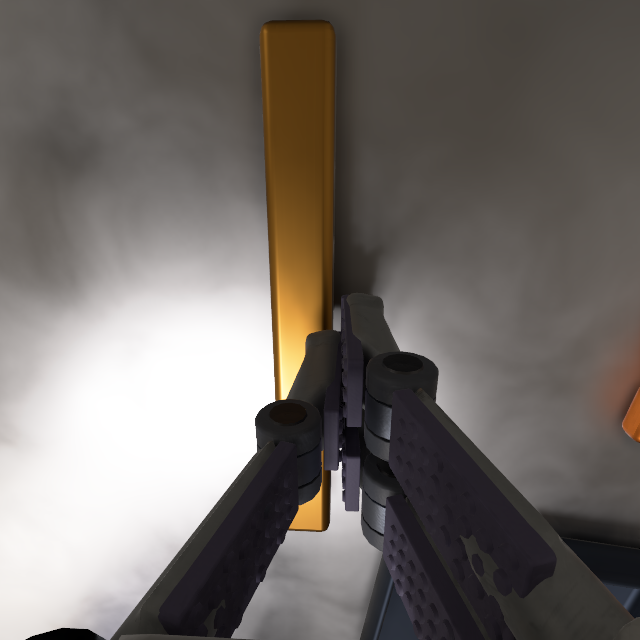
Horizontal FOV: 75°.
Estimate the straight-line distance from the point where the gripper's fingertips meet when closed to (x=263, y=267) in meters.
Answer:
0.056

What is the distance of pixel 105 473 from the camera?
7.91 inches

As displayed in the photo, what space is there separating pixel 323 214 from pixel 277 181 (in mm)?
17

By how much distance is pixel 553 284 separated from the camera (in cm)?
15.5

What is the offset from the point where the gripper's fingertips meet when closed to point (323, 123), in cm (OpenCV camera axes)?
(-0.6, -7.6, -0.7)

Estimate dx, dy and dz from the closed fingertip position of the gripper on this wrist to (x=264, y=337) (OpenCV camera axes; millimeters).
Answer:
(-30, -10, 41)

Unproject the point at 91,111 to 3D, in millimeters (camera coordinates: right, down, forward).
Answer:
(-79, -72, 143)

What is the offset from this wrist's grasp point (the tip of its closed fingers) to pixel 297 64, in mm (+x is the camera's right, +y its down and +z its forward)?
(-14, -90, -12)

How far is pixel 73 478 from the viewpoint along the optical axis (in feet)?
0.667

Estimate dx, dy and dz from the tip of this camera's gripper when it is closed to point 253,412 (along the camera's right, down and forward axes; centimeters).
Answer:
(-3.7, 2.3, 5.4)

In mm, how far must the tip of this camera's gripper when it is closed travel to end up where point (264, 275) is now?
55

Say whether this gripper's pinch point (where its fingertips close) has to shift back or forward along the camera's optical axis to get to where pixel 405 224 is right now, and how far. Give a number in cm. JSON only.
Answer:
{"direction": "forward", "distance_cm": 2.2}

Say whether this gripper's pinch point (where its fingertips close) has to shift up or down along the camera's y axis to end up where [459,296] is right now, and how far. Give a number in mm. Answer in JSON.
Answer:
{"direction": "up", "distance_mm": 27}

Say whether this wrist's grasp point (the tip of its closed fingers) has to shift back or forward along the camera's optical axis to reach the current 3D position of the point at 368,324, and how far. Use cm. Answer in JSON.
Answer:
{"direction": "back", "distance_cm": 2.1}

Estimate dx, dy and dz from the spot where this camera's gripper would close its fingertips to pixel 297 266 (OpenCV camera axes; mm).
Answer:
(-15, -35, 9)

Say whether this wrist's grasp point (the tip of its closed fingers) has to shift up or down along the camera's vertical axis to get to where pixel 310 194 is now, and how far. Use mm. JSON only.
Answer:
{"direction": "up", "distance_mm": 57}

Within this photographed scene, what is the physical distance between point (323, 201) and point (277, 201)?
0.015 meters

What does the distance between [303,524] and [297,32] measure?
0.180 metres

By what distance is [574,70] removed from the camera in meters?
0.131

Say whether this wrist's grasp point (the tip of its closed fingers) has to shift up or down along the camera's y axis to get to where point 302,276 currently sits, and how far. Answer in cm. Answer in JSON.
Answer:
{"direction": "up", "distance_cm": 3.2}
